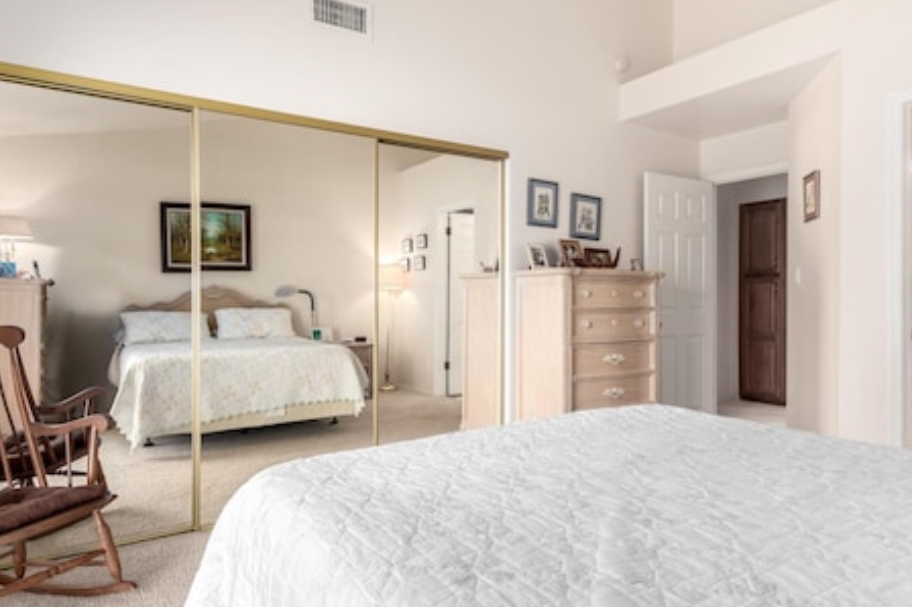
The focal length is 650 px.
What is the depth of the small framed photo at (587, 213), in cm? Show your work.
Edges: (586, 194), (586, 240)
Real size ≈ 32.2 cm
Apparent size = 240 − 194 = 46 px
Depth = focal length × real size ÷ apparent size = 650 × 32.2 ÷ 46 = 455.0 cm
